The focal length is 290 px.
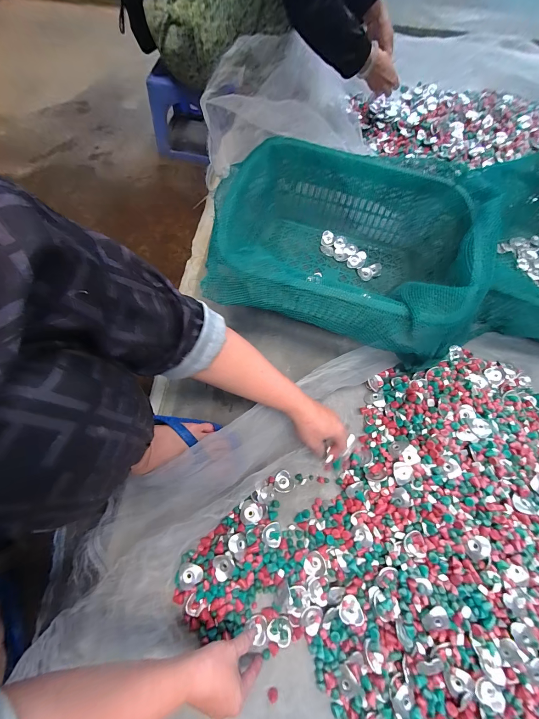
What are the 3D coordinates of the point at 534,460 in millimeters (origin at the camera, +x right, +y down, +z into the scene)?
(453, 173, 495)

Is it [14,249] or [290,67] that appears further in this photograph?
[290,67]

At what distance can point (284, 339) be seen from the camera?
0.616m

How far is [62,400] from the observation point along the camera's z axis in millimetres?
163

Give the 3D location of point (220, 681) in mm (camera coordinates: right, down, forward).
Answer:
(-58, 381, 343)

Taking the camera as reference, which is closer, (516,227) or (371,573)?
(371,573)

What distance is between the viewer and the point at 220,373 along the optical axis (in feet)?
1.153

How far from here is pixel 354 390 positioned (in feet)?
1.920

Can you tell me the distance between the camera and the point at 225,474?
46.1 cm

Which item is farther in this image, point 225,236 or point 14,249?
point 225,236

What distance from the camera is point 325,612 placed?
43.7 cm

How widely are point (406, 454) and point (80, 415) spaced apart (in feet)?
1.643

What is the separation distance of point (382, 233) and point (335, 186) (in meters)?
0.160

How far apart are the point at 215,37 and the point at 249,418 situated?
0.852 m

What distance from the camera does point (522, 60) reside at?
104.5 cm

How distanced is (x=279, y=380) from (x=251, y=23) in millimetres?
799

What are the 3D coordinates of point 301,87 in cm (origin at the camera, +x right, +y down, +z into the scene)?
(9.0, -75.8, 80.7)

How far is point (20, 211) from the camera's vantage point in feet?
0.441

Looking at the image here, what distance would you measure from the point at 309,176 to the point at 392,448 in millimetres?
586

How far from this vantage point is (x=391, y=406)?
21.90 inches

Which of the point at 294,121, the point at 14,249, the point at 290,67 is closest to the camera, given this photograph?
the point at 14,249

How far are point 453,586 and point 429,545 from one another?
0.058 m

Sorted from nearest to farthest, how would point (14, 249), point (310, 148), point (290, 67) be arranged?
point (14, 249) < point (310, 148) < point (290, 67)
